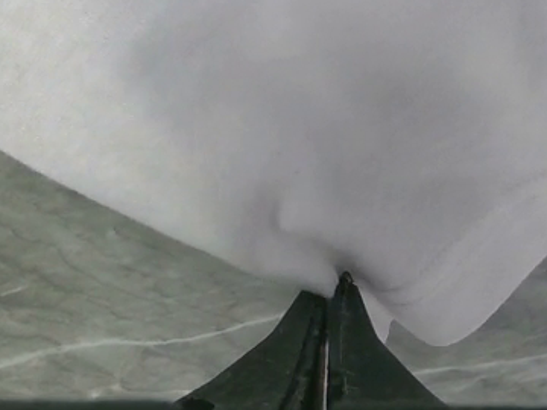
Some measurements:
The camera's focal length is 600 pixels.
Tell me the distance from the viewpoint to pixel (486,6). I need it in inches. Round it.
4 inches

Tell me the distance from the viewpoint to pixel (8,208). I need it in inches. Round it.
5 inches

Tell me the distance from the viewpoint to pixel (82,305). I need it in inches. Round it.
6 inches

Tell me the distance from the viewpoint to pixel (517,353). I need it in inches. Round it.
7 inches

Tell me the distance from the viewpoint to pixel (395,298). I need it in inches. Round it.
6 inches

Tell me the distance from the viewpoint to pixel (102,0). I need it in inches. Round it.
4 inches

